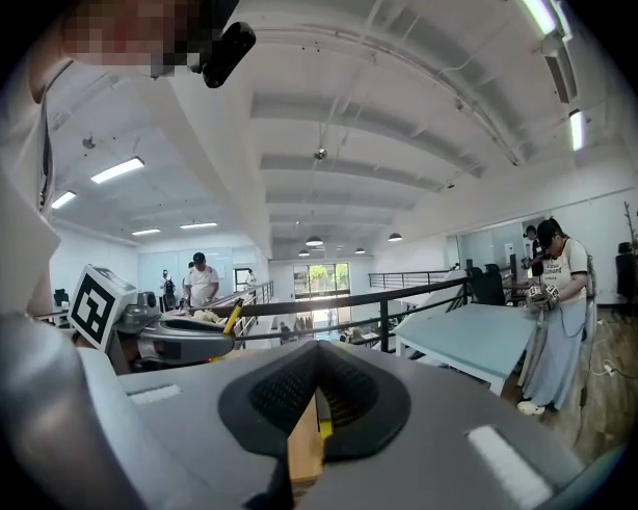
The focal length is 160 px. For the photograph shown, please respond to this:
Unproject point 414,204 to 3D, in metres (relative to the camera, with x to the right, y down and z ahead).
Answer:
(3.733, -2.029, 5.519)

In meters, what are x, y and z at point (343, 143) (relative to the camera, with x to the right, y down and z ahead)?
(0.398, -1.829, 2.278)

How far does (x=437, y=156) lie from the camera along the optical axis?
2.62 m

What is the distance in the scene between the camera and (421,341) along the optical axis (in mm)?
804

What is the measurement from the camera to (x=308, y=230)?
666.6 centimetres

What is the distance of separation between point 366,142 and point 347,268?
16.773ft

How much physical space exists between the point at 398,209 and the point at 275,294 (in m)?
5.93

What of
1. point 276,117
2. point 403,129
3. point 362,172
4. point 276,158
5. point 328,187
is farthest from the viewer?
point 328,187

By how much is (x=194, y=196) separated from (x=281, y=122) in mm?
3518

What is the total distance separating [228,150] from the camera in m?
1.40

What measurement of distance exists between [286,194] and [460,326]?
4.92 m

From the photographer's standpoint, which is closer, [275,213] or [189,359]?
[189,359]

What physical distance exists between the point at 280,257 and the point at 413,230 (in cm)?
560.2

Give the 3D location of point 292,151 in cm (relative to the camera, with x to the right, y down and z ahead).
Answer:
(-55.1, -217.5, 294.4)

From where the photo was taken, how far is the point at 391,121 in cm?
211.5

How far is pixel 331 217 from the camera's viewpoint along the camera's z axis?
19.813 ft

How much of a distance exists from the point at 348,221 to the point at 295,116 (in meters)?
4.56

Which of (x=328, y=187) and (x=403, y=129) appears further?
(x=328, y=187)

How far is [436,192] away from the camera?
4.44 metres

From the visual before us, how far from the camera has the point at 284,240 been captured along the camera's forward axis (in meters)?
6.75

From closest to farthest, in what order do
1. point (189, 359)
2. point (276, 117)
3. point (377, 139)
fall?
point (189, 359), point (276, 117), point (377, 139)

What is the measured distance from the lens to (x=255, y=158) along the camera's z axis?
283.0cm

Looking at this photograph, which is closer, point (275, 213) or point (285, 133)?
point (285, 133)
